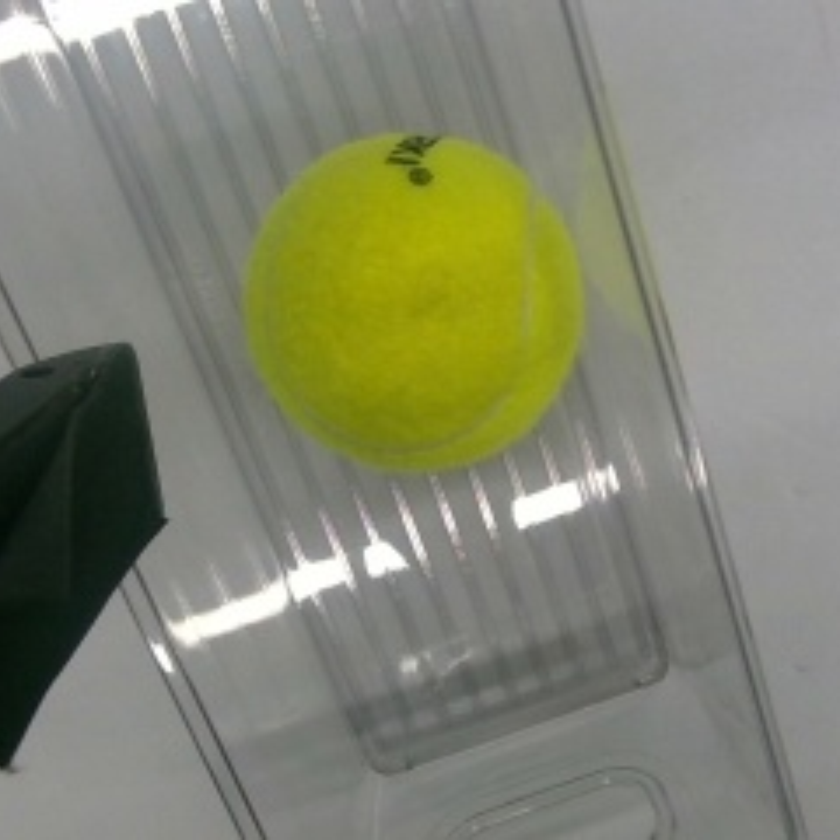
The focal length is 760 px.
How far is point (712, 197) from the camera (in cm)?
19.4
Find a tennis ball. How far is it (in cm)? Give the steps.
Position in the image: (411, 281)
Edge pixels: (262, 225), (566, 376)
Size in pixels = sqrt((566 - 262)^2 + (376 - 225)^2) = 339 px
True size: about 6.1 cm
Depth = focal length * true size / size in pixels = 760 * 6.1 / 339 = 13.7 cm
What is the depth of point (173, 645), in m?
0.205
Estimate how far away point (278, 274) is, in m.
0.132
